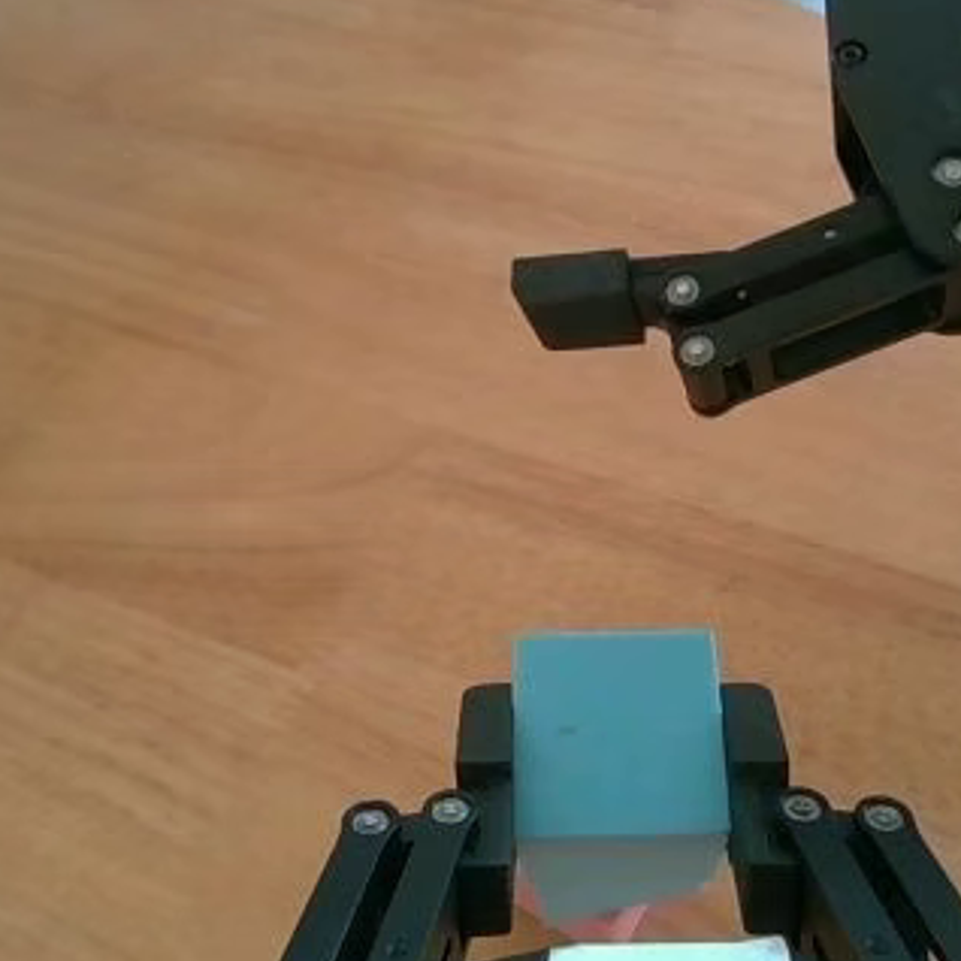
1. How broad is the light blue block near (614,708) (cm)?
Approximately 2.8 cm.
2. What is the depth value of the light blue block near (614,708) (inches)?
Estimated at 6.4 in.
